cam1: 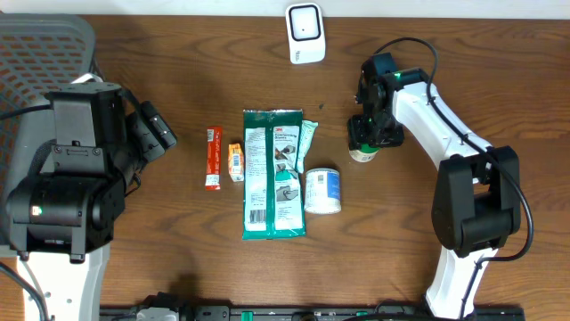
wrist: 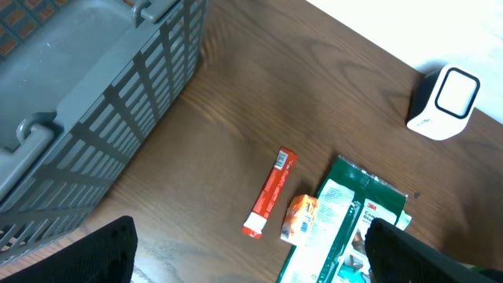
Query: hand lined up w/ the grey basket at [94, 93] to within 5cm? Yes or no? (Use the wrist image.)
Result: no
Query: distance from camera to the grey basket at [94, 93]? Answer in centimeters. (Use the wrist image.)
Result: 19.3
